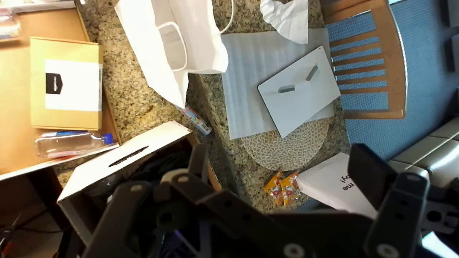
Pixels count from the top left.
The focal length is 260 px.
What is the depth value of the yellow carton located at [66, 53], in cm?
The depth is 68.9 centimetres.

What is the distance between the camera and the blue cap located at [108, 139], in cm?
Maybe 75.1 centimetres.

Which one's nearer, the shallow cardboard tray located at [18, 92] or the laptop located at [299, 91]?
The shallow cardboard tray.

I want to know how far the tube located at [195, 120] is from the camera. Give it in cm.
About 86.9 centimetres.

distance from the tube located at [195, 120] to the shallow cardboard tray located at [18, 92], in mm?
The distance is about 479 millimetres.

